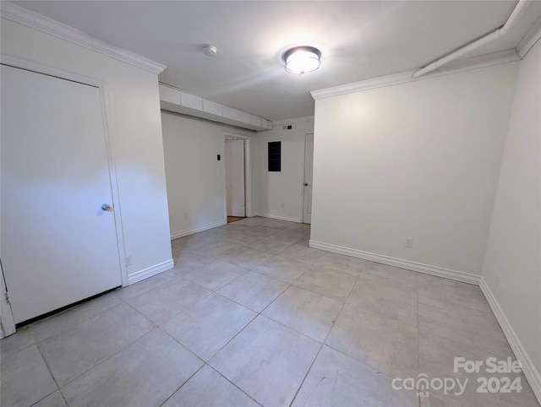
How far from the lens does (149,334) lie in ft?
5.37

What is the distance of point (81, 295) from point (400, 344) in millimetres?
2793

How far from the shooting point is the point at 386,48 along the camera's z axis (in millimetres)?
1972

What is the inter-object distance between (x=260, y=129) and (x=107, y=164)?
360 cm

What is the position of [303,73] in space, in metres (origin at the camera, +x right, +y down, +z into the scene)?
(0.36, -1.45, 2.33)

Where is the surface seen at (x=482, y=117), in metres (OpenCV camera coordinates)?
(2.18, -0.88, 2.15)

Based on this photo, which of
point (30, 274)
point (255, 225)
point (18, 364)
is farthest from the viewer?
point (255, 225)

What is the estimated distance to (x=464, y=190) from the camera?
231cm

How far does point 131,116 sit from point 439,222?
364 centimetres

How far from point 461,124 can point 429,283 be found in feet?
5.84

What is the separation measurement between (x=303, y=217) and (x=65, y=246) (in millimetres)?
4116

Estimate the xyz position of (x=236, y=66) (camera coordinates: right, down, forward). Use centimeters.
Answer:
(-38, -154, 234)

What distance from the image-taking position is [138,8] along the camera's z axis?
1.50m

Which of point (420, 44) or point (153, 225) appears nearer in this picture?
point (420, 44)

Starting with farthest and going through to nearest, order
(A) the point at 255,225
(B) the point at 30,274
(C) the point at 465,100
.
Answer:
(A) the point at 255,225, (C) the point at 465,100, (B) the point at 30,274

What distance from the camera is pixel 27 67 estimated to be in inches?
62.7

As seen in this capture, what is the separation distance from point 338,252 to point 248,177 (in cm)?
309

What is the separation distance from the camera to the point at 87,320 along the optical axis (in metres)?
1.79

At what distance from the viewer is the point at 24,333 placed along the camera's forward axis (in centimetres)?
164

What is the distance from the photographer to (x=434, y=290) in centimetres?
225

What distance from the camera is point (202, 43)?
6.31 ft

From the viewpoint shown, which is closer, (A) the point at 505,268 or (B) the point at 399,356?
(B) the point at 399,356

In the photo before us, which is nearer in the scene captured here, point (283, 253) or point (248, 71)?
point (248, 71)
